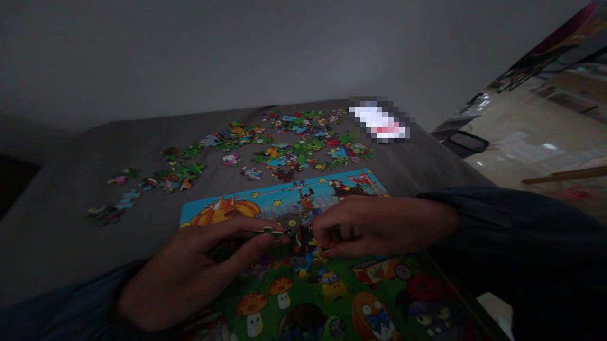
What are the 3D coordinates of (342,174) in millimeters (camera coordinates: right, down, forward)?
(61, 8, 265)

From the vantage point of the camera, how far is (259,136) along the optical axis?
0.31 meters

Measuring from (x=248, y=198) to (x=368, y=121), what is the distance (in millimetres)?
343

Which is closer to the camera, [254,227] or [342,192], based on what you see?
[254,227]

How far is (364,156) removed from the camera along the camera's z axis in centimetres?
29.5

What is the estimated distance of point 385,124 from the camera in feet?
1.13

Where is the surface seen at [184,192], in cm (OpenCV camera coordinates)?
(-18.9, 4.2, 23.3)

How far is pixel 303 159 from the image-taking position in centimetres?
27.9

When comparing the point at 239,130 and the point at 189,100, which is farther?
the point at 189,100

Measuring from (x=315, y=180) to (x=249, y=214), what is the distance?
119mm

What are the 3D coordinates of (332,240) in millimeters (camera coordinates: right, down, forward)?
(27, 106, 173)

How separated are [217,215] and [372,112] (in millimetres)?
414

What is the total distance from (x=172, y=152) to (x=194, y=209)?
0.498 ft

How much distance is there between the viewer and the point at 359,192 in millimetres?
243

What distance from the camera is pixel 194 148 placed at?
0.27 meters

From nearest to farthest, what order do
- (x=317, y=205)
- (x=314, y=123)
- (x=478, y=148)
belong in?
(x=317, y=205) → (x=314, y=123) → (x=478, y=148)

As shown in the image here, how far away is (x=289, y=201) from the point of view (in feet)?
0.74

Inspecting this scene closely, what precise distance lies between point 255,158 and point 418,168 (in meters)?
0.30

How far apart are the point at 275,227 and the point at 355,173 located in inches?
7.05

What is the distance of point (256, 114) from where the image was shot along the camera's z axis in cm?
35.1

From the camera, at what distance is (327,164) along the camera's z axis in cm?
27.7

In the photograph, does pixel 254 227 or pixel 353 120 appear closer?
pixel 254 227

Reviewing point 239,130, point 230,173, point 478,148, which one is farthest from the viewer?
point 478,148
